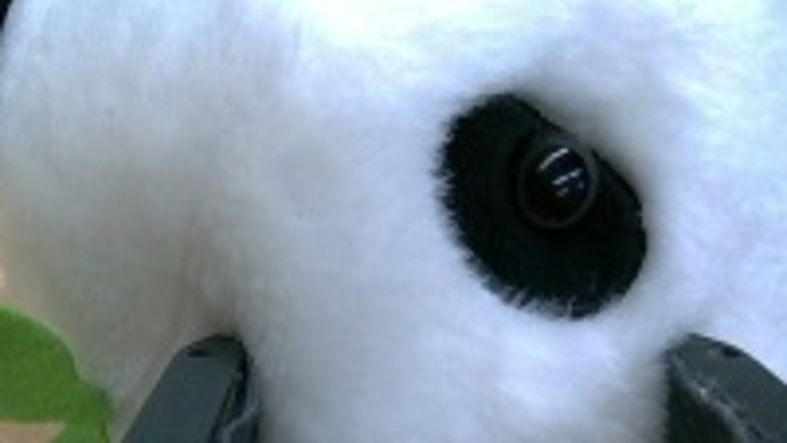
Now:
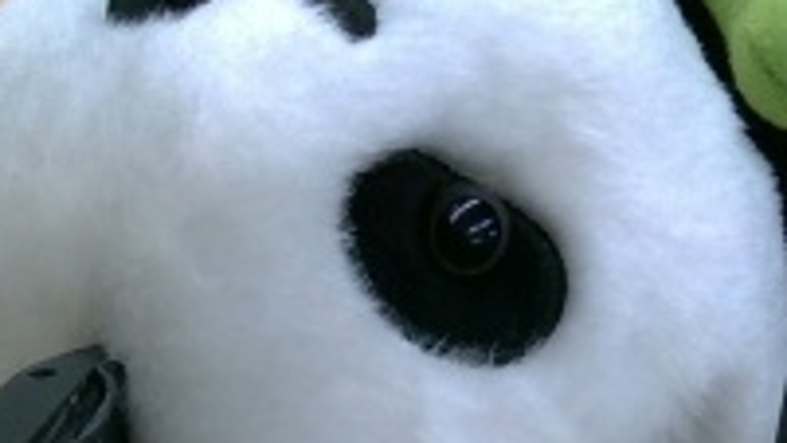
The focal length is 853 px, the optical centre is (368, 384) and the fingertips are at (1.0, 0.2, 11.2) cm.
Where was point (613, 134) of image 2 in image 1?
[709, 87]
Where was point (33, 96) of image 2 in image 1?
[124, 21]
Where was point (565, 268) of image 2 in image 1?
[645, 225]
